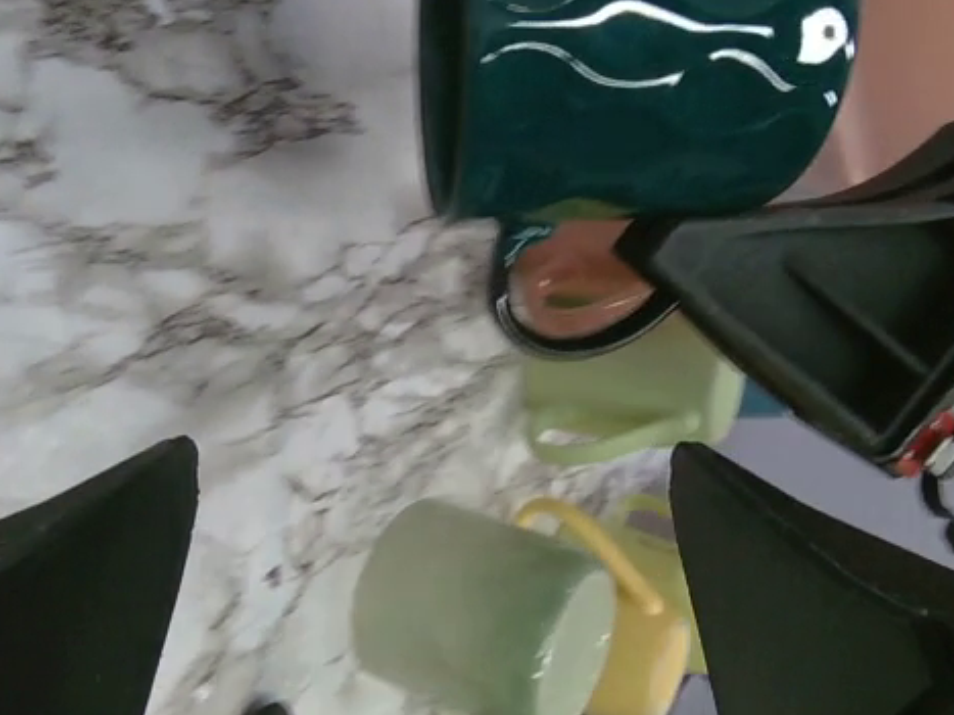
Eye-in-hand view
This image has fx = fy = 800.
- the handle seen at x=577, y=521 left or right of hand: right
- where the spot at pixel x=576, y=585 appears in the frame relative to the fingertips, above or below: below
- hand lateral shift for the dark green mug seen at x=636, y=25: right 3.9 centimeters
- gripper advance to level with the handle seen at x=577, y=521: 12.7 centimeters
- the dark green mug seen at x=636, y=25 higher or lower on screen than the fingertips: higher
